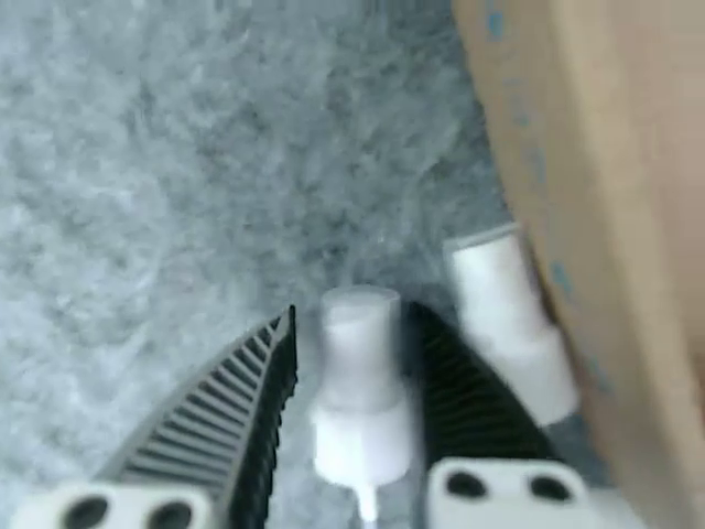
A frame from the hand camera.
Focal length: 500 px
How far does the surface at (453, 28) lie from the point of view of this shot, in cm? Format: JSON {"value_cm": 10.9}
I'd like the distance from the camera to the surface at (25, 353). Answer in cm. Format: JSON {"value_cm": 13.3}
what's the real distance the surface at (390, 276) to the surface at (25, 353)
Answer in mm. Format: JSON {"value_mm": 100}
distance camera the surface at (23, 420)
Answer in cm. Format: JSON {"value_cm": 14.0}
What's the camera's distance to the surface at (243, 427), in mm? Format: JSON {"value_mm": 92}
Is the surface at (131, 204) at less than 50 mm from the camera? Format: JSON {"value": false}
